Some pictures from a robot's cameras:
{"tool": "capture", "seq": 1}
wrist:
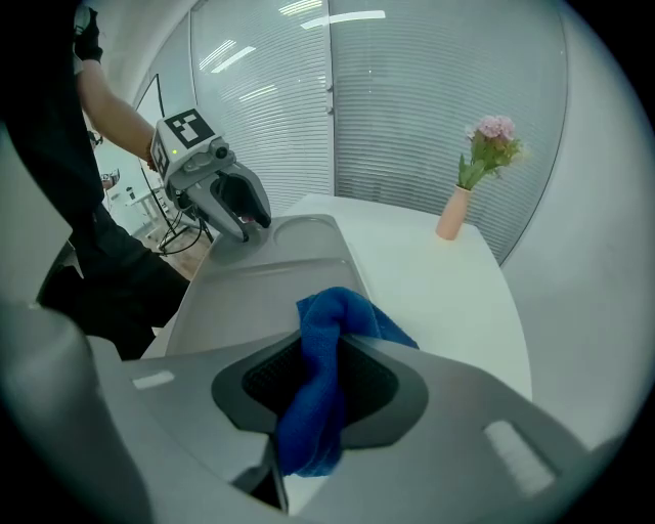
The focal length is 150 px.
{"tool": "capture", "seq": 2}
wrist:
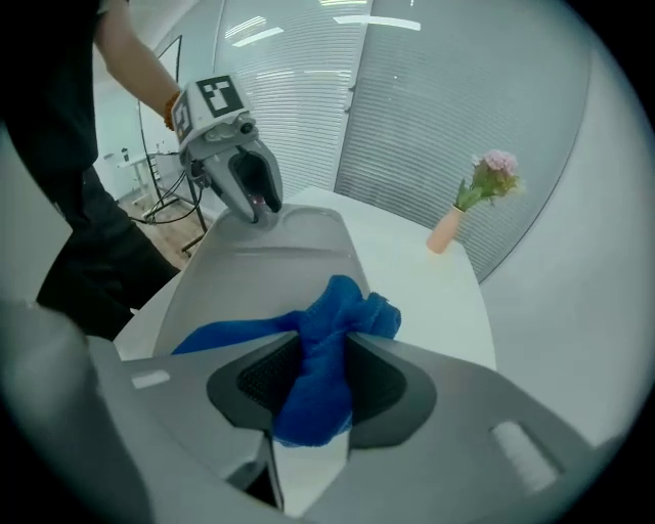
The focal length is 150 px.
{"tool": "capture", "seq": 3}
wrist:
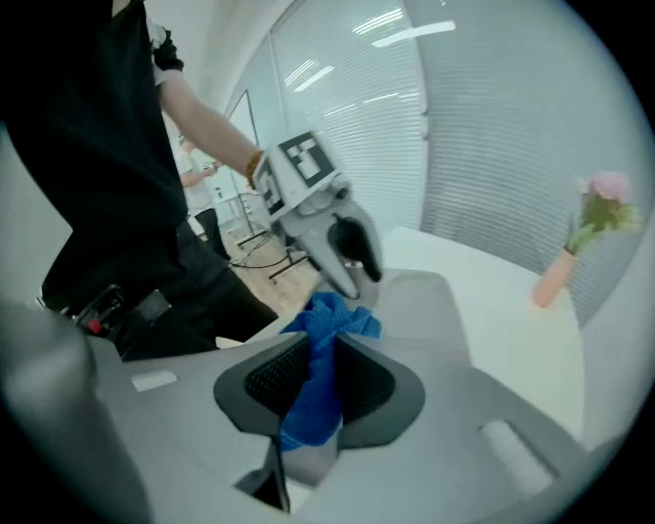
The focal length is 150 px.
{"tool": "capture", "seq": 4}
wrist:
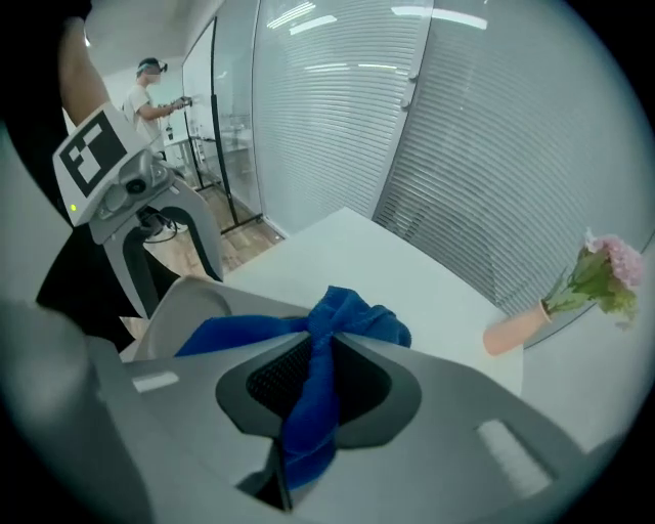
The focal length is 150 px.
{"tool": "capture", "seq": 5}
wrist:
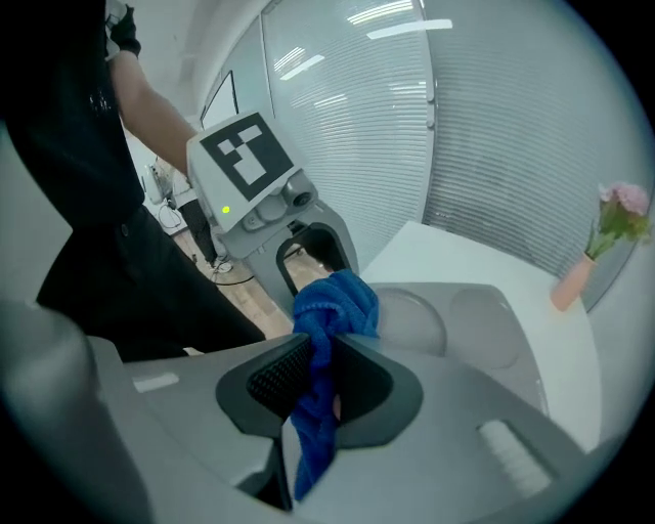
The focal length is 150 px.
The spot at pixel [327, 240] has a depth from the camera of 17.6 cm.
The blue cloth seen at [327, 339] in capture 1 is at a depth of 10.0 cm.
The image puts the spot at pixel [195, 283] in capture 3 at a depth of 24.3 cm.
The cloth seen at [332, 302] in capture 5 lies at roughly 11.6 cm from the camera.
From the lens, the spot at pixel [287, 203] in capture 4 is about 111.4 cm away.
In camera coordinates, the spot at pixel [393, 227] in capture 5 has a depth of 78.8 cm.
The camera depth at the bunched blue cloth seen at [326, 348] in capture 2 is 9.9 cm.
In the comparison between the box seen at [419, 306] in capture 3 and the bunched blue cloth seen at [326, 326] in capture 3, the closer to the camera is the bunched blue cloth.
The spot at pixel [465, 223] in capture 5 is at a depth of 53.4 cm.
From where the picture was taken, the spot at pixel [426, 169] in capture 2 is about 57.8 cm away.
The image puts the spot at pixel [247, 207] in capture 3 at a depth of 253.0 cm.
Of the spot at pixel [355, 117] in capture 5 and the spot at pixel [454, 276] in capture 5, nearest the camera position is the spot at pixel [454, 276] in capture 5.
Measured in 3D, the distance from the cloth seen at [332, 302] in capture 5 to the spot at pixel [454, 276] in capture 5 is 27.4 cm.
